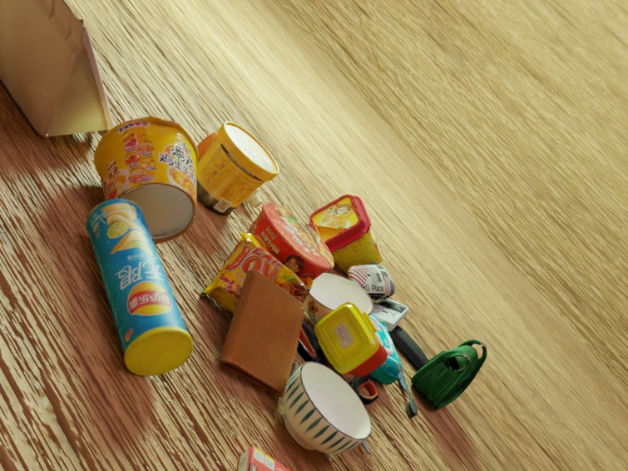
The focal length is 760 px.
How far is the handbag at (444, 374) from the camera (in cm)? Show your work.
Edge pixels: (422, 398), (482, 342)
Actual span parallel to the image plane ≈ 14.1 cm
Span in pixels = √((482 − 422)² + (398 − 342)²) = 82 px
Depth = focal length × actual span ÷ span in pixels = 760 × 14.1 ÷ 82 = 130.7 cm
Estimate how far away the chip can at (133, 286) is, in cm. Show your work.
Edge pixels: (107, 200), (164, 373)
Actual span parallel to the image plane ≈ 20.1 cm
Span in pixels = √((164 − 107)² + (373 − 200)²) = 182 px
Depth = focal length × actual span ÷ span in pixels = 760 × 20.1 ÷ 182 = 83.9 cm
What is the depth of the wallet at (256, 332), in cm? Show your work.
Edge pixels: (281, 287), (251, 379)
Actual span parallel to the image plane ≈ 12.2 cm
Span in pixels = √((281 − 251)² + (379 − 287)²) = 97 px
Depth = focal length × actual span ÷ span in pixels = 760 × 12.2 ÷ 97 = 95.6 cm
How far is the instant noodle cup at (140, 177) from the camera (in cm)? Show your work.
Edge pixels: (154, 117), (155, 242)
Actual span parallel to the image plane ≈ 16.0 cm
Span in pixels = √((155 − 154)² + (242 − 117)²) = 125 px
Depth = focal length × actual span ÷ span in pixels = 760 × 16.0 ÷ 125 = 97.3 cm
